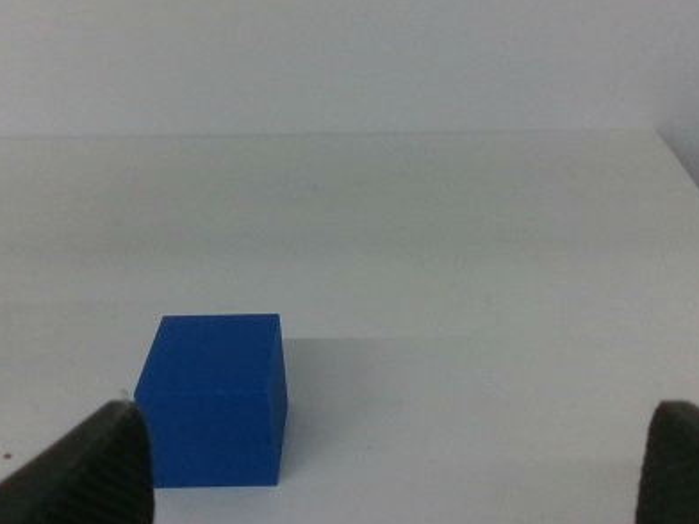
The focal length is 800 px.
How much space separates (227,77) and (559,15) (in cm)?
24.6

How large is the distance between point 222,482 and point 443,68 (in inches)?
15.09

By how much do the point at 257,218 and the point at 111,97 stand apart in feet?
0.61

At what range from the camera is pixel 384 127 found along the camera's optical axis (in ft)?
2.04

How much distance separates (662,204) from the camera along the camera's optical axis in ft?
1.69

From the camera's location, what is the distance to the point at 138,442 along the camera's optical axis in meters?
0.11

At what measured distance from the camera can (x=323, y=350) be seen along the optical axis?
39.2 cm

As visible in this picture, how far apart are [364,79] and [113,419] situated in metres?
0.52

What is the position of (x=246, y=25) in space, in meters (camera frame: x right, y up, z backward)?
(-0.075, 0.172, -0.584)

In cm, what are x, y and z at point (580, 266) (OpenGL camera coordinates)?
(12.9, -0.2, -45.3)

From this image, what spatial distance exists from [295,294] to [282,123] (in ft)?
0.74

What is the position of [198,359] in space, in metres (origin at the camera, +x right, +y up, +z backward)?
(-0.057, -0.037, -0.306)

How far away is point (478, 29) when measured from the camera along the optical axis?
0.58 m

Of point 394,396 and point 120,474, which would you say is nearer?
point 120,474

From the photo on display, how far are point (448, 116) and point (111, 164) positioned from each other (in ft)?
0.84

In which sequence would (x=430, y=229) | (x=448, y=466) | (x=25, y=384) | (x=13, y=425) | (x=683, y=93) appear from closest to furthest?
1. (x=448, y=466)
2. (x=13, y=425)
3. (x=25, y=384)
4. (x=430, y=229)
5. (x=683, y=93)

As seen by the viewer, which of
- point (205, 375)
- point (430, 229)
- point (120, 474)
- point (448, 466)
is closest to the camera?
point (120, 474)

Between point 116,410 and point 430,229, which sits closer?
point 116,410

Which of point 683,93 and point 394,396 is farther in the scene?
point 683,93

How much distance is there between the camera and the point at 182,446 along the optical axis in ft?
0.99

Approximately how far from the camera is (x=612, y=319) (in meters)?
0.41

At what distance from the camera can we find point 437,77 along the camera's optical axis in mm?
601

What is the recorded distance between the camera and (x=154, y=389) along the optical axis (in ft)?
0.96
